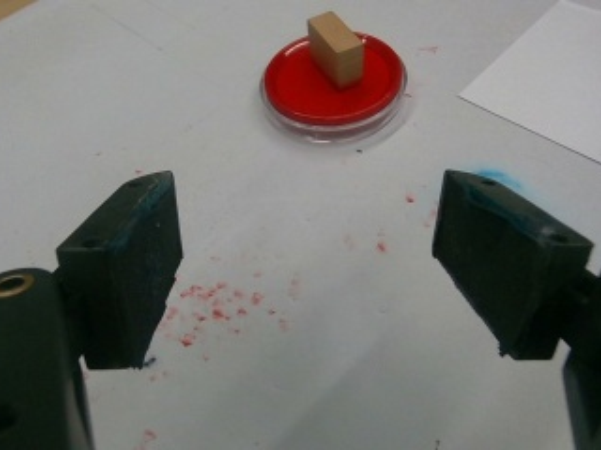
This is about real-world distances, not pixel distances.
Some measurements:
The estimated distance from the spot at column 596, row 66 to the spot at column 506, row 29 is 5.5cm.
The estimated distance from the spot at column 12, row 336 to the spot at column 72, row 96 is 25.2cm.
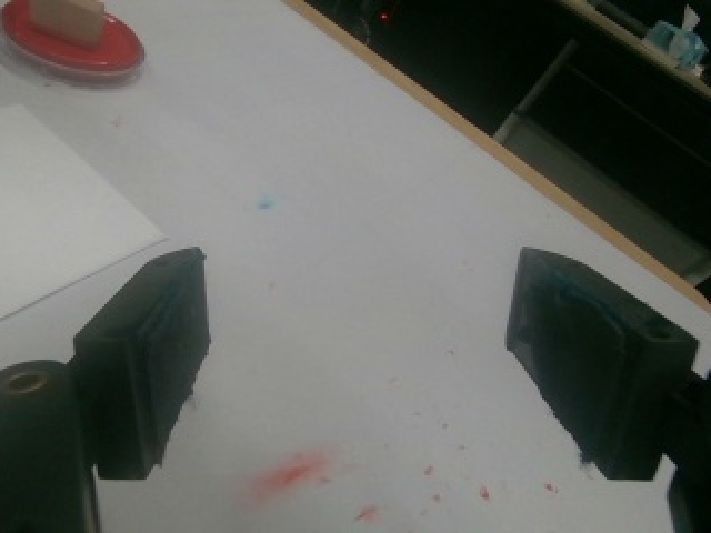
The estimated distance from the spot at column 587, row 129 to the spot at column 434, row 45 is 59.0cm.
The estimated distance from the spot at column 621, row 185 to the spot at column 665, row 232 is 19.5cm.
